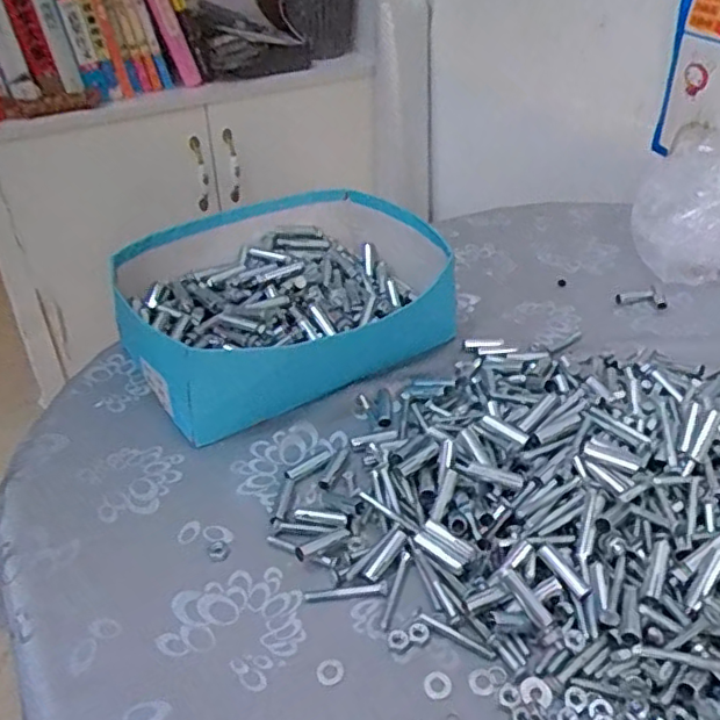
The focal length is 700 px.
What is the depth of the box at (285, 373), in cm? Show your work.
Opposite edges: (129, 359), (438, 231)
Actual size ≈ 32.5 cm
Size in the image = √((438 - 129)² + (359 - 231)²) = 334 px
Depth = focal length × actual size / size in the image = 700 × 32.5 / 334 = 68.1 cm
